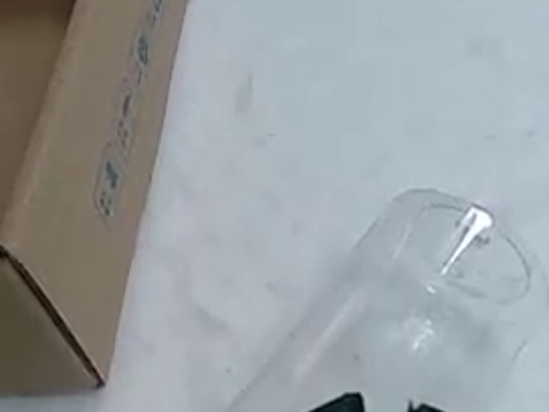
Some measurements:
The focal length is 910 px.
How far is the capless bottle seen at column 436, row 289 from where the picture was taken?

The camera is 227 mm from the capless bottle seen at column 436, row 289.

How much distance separates the camera from point column 93, row 378?

224 mm or so.

How much distance separates the camera from point column 412, row 380?

It's about 211 mm away.

how far is the capless bottle seen at column 436, row 289 from point column 434, row 194 in real life

That's roughly 33 mm.

What is the direct line distance between point column 93, row 378 and point column 138, row 231?

The distance is about 48 mm.

Point column 227, row 400: more than 500 mm from the lens or not? Write 1 for yes and 0 for no.

0

Give me the range from the camera to point column 138, row 231.

It's 257 mm away.

How far from the camera would you say point column 223, row 269 is?

Estimated at 245 mm.

